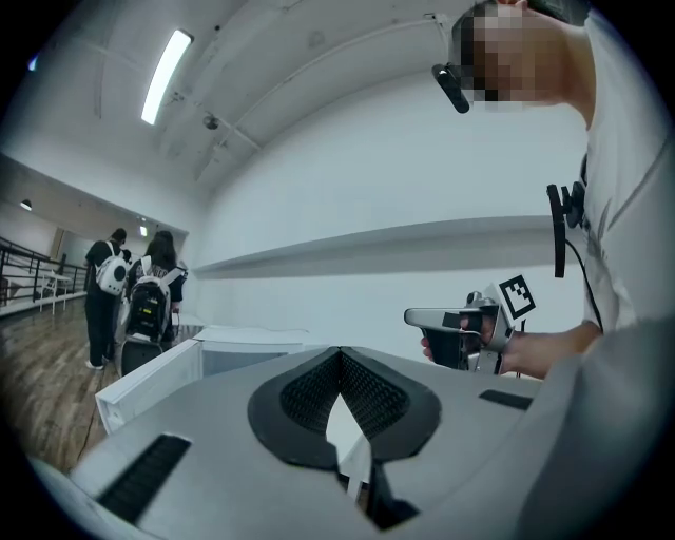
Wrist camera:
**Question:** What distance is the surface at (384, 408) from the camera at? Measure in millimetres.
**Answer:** It's roughly 62 mm from the lens.

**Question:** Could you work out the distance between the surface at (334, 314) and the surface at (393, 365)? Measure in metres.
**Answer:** About 0.782 m apart.

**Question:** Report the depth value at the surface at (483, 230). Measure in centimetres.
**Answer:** It's roughly 52.3 cm from the lens.

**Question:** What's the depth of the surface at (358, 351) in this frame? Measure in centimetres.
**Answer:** It's 9.8 cm away.

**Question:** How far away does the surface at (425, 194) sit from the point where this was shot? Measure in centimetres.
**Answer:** I'd estimate 57.8 cm.

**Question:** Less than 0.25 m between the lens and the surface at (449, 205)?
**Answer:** No

